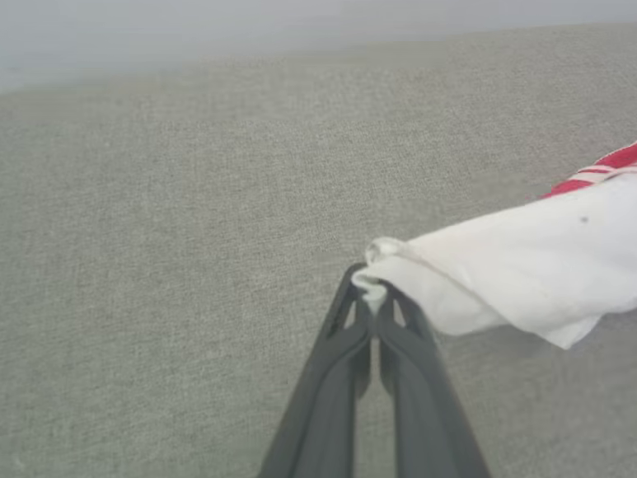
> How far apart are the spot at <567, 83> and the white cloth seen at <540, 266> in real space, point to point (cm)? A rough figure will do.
approx 25 centimeters
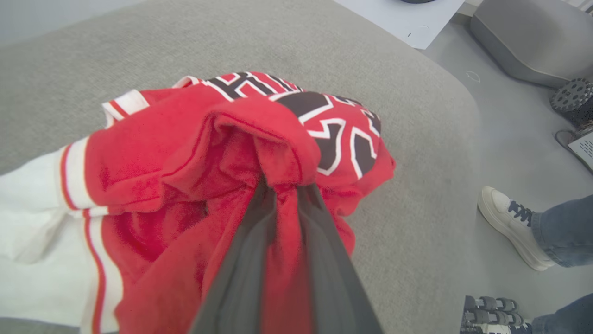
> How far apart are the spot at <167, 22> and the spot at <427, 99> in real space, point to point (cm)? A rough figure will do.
approx 34 centimeters
